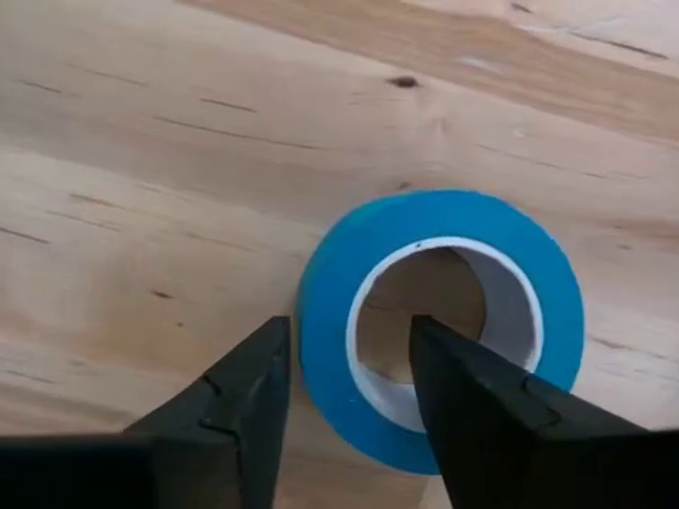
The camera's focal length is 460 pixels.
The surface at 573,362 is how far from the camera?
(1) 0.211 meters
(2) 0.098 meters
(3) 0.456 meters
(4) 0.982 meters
2
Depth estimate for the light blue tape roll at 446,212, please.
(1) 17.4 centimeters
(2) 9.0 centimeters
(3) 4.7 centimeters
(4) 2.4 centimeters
2
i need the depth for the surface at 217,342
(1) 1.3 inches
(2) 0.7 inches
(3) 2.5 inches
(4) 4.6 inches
4
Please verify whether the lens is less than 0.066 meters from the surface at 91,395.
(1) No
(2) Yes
1
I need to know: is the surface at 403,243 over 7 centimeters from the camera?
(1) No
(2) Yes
2
